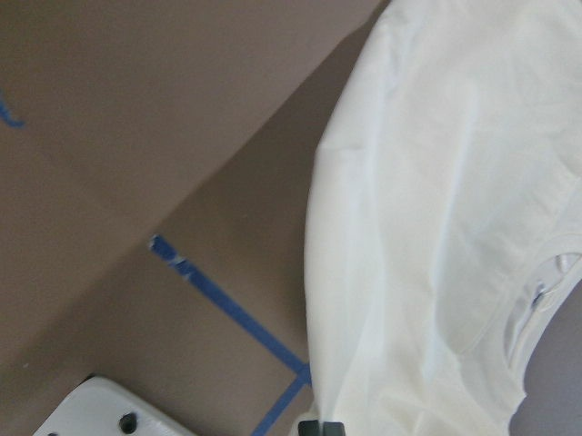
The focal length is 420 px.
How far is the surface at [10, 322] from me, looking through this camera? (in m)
About 0.250 m
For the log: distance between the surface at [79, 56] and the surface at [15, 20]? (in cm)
About 3.6 cm
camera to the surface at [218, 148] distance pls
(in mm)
About 290 mm
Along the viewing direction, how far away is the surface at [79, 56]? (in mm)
About 251 mm
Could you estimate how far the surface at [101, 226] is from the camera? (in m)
About 0.265 m
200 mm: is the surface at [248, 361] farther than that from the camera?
Yes
